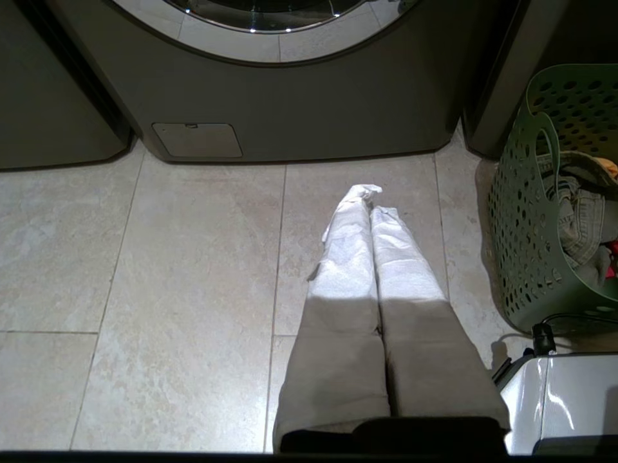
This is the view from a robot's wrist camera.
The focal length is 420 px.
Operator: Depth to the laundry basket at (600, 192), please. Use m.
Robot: approximately 0.67 metres
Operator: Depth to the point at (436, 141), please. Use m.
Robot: approximately 0.87 metres
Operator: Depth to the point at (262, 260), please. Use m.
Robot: approximately 0.84 metres
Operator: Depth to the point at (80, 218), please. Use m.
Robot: approximately 0.91 metres
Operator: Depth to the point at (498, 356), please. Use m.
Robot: approximately 0.72 metres
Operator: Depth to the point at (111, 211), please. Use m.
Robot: approximately 0.91 metres
